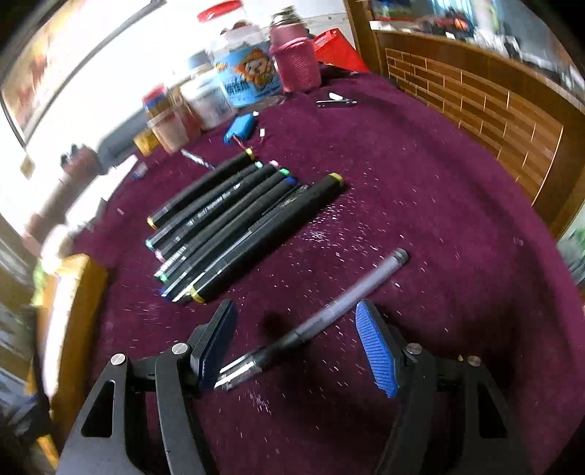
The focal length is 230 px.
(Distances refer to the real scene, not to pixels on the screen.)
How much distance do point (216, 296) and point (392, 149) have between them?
20.9cm

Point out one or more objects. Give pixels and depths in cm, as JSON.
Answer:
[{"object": "small blue pack", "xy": [240, 130], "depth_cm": 28.2}, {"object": "grey pen", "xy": [314, 325], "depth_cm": 12.7}]

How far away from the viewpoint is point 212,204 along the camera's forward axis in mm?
200

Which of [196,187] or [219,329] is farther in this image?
[196,187]

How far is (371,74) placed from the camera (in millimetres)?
295

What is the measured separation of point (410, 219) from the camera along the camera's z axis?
148mm

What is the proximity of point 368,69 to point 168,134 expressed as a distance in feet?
3.30

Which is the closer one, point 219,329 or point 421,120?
point 219,329

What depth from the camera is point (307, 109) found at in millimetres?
289

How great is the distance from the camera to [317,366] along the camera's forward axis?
0.11 metres

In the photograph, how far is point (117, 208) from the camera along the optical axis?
0.33m

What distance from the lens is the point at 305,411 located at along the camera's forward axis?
100mm

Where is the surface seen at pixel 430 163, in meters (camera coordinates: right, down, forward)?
(0.126, -0.078, 0.170)

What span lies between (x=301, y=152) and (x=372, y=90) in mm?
173

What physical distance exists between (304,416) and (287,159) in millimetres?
230

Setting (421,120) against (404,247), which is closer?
(404,247)

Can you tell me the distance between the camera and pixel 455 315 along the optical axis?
0.340 feet

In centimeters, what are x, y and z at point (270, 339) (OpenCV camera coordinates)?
(-1.4, 5.7, 13.0)
